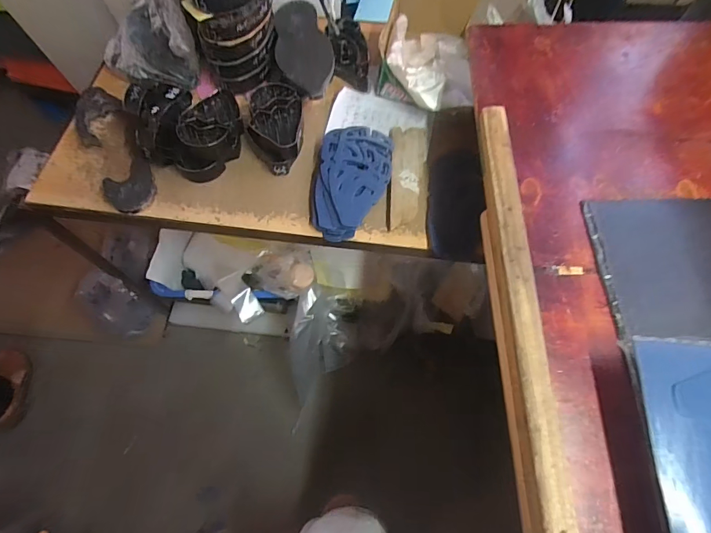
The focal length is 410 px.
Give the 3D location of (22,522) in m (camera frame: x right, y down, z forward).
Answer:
(-0.916, 0.706, 1.101)

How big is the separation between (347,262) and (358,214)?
422 mm

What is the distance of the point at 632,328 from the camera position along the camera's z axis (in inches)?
19.13

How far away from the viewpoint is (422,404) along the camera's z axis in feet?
3.956

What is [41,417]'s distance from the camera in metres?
1.281

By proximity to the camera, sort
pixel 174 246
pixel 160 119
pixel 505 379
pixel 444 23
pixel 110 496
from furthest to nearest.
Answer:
pixel 110 496 → pixel 174 246 → pixel 444 23 → pixel 160 119 → pixel 505 379

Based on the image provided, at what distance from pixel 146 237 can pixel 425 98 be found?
87.6cm

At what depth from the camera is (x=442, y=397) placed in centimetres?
117.7

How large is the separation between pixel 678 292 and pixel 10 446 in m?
1.782

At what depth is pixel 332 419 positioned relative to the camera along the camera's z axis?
1249mm

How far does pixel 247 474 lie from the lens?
1226mm

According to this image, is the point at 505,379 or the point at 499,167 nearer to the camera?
the point at 505,379

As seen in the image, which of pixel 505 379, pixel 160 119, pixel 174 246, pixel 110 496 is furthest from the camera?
pixel 110 496

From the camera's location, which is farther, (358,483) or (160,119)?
(358,483)

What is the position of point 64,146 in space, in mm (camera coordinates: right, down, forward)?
(-558, -229, 769)

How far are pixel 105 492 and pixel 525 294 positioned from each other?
4.563 ft

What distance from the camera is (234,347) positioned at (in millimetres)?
1399

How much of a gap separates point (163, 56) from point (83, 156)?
249mm

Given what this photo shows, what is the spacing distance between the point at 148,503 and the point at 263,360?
54.7cm

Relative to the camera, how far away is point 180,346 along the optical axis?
138.5 cm

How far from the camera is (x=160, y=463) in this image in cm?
130.9

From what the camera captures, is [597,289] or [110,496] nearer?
[597,289]

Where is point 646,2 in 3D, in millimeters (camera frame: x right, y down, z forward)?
(1102, -999, 1558)
